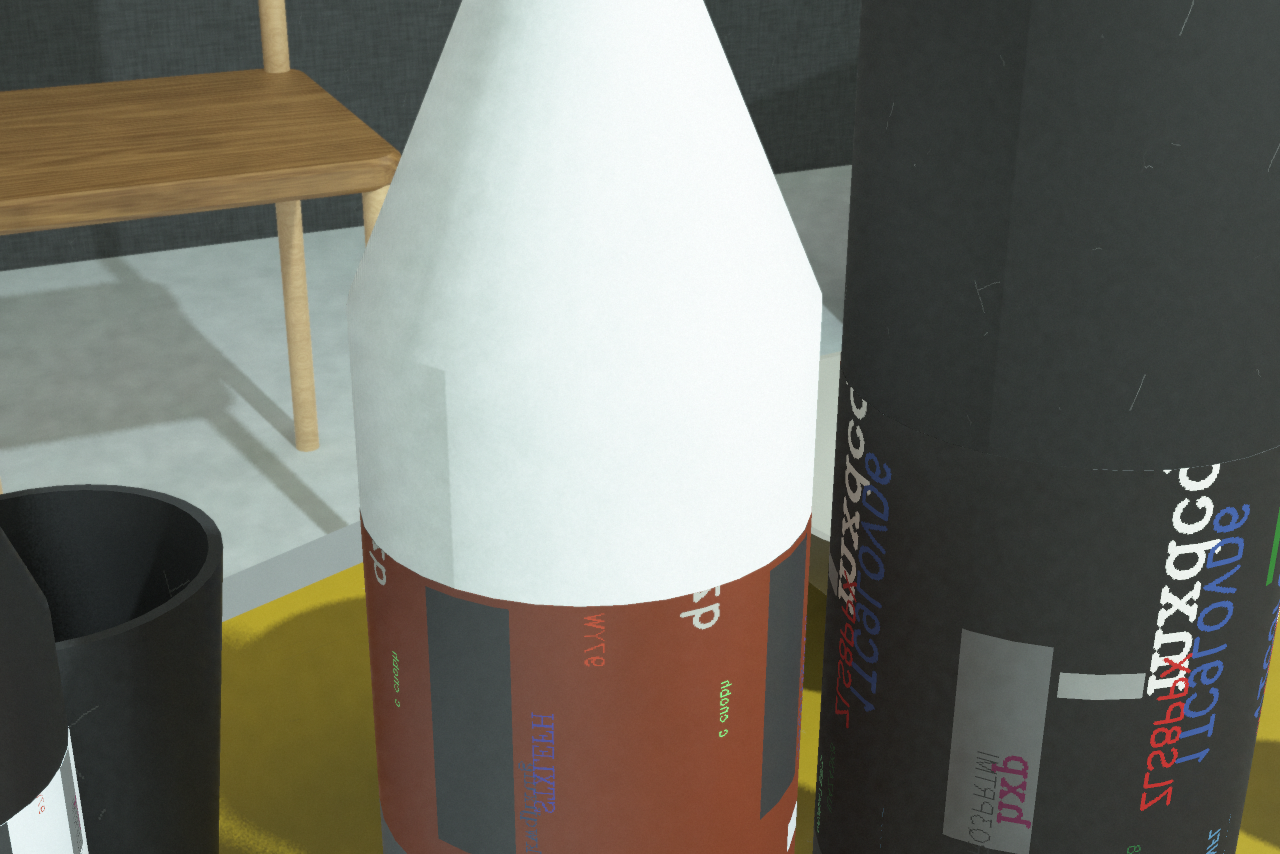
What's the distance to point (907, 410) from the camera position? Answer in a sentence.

I'd say 12.0 inches.

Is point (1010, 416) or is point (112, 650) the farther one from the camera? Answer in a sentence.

Point (112, 650) lies farther out.

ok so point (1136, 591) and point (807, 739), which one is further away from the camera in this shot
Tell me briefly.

Point (807, 739), I'd say.

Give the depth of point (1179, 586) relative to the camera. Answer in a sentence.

It's roughly 11.9 inches from the lens.

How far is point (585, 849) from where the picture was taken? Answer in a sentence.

It's about 10.9 inches away.

